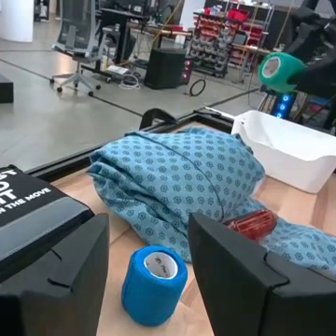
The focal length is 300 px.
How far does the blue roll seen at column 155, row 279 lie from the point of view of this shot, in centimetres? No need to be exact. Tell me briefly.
Looks like 23 centimetres.
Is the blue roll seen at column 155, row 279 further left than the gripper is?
No
